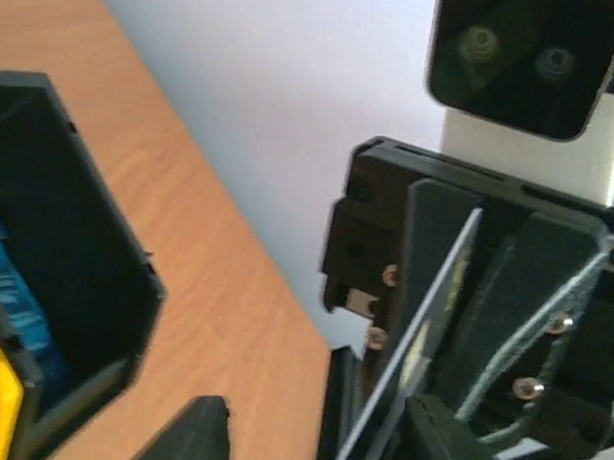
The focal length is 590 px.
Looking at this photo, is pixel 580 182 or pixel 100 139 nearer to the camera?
pixel 580 182

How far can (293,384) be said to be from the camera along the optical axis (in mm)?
600

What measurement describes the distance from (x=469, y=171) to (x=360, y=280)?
50 millimetres

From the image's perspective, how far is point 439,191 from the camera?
0.498 feet

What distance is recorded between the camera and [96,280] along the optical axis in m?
0.33

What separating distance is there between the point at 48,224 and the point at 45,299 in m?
0.04

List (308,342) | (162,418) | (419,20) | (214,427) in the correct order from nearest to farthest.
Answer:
(214,427) < (162,418) < (419,20) < (308,342)

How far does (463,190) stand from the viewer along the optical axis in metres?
0.16

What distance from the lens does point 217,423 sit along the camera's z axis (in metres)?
0.09

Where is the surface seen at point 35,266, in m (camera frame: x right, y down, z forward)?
(-0.155, 0.021, 0.331)

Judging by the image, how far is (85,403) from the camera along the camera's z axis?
0.948 feet

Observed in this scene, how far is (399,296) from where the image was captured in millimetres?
129

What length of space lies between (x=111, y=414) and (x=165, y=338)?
9.0 centimetres

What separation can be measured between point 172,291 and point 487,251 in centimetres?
36.5

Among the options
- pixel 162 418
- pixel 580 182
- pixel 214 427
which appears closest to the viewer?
pixel 214 427

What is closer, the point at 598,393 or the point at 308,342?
the point at 598,393

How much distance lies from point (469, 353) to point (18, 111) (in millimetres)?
289

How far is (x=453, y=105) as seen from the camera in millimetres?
153

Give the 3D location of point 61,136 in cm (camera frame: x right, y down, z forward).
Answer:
(-13.3, -5.1, 31.6)

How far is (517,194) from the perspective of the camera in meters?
0.16

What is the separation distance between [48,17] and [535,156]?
1.538 feet

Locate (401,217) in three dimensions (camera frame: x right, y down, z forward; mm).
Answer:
(27, -4, 171)

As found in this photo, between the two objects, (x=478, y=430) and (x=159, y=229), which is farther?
(x=159, y=229)
